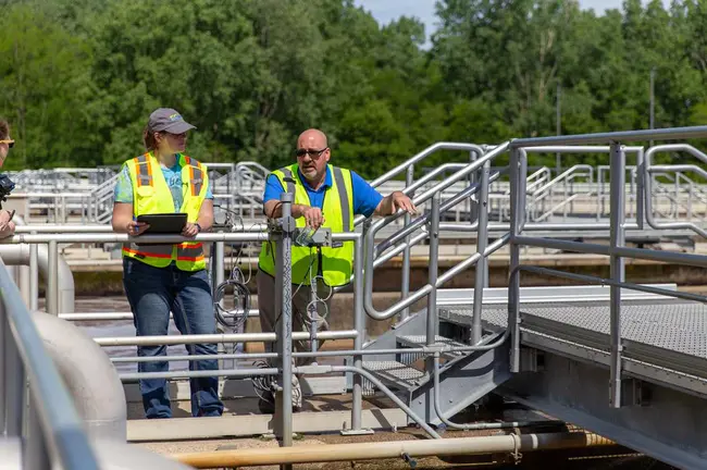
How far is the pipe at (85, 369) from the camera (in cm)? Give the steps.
Opposite edges: (59, 317), (123, 442)
True size ≈ 43.0 cm
Size in the image = √((123 - 59)² + (442 - 317)²) = 140 px
Focal length ≈ 1220 px
Depth = focal length · true size / size in the image = 1220 · 43.0 / 140 = 374.7 cm
